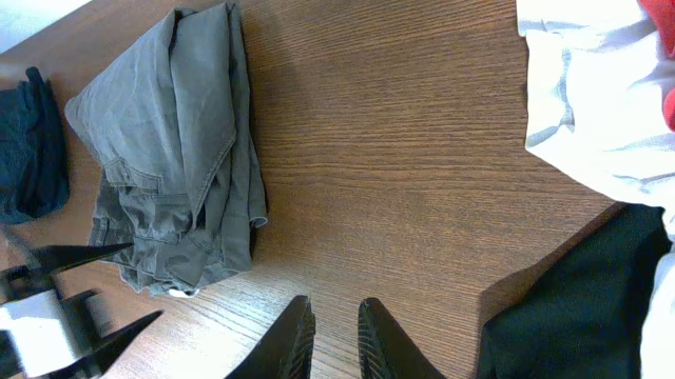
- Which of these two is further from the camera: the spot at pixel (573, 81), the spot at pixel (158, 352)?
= spot at pixel (158, 352)
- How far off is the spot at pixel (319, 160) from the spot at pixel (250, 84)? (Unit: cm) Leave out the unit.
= 10.9
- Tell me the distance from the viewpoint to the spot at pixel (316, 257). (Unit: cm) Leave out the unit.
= 30.3
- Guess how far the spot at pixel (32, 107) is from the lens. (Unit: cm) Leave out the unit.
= 56.3
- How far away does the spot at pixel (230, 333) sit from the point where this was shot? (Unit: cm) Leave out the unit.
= 38.0
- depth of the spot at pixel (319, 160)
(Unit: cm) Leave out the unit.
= 29.3
